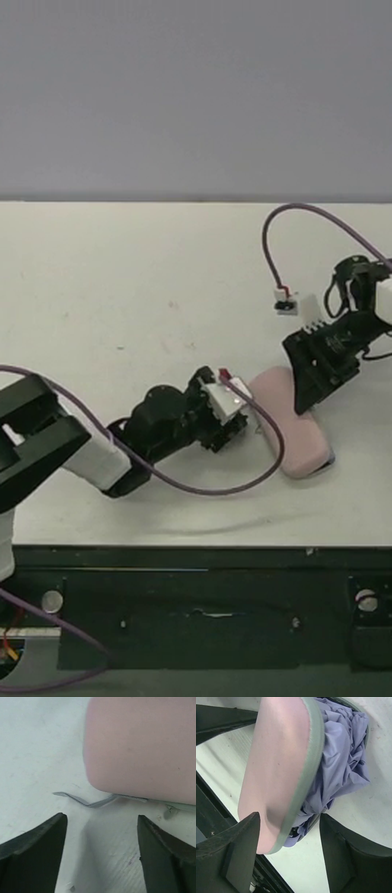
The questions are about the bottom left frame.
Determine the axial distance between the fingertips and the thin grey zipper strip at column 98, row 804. 32 mm.
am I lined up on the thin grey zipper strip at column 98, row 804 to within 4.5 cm Yes.
